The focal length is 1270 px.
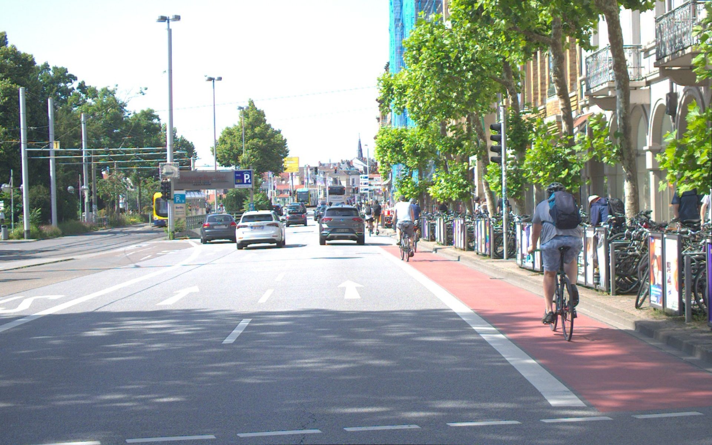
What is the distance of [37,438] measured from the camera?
26.6ft

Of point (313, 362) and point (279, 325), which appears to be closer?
point (313, 362)

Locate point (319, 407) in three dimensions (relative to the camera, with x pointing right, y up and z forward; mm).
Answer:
(-254, -1379, 9315)

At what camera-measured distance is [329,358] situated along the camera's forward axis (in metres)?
12.2

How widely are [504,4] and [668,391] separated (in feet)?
43.8

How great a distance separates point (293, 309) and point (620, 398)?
347 inches

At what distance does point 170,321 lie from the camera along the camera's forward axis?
16.6m

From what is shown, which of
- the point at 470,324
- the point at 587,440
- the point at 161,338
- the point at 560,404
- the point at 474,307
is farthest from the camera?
the point at 474,307

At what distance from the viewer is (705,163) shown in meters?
16.8

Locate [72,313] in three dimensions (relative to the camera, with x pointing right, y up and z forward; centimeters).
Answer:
(-414, -139, 1869)

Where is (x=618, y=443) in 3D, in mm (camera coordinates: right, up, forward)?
(1661, -1405, 7977)

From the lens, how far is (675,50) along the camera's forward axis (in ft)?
91.8

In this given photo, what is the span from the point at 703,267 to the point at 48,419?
8.43 metres

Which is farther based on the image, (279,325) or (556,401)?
(279,325)

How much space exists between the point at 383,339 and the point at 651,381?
3846 mm

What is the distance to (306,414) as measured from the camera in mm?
8955

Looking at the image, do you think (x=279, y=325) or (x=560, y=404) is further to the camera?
(x=279, y=325)

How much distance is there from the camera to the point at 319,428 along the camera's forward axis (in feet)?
27.7

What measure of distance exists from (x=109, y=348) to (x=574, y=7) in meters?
17.8

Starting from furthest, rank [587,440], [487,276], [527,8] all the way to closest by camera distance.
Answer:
[487,276] > [527,8] > [587,440]

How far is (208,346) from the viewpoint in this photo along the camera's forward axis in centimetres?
1349

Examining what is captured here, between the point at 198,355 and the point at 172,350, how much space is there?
0.35 metres

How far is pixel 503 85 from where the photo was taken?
118ft
